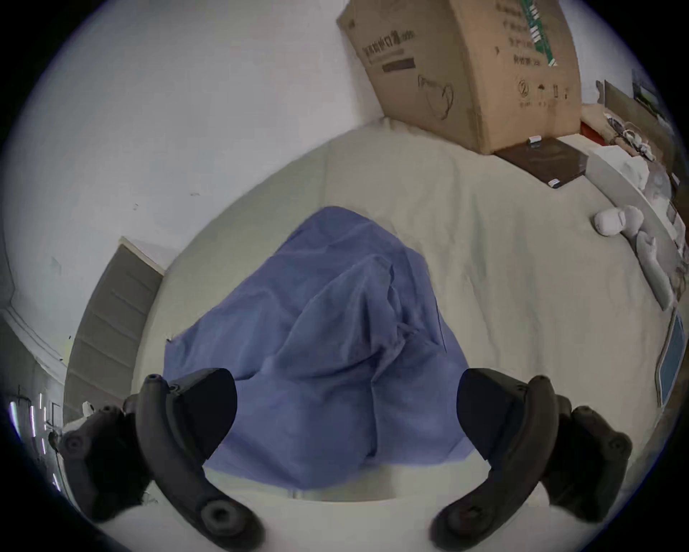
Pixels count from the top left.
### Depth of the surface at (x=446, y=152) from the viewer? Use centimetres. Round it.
36 centimetres

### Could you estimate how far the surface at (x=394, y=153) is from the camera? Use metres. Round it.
0.44 metres

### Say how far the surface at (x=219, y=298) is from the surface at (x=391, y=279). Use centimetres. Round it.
39 centimetres

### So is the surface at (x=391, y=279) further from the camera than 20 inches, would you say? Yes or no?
no

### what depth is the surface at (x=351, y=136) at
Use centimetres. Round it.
65 centimetres

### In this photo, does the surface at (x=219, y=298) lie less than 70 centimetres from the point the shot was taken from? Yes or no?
yes

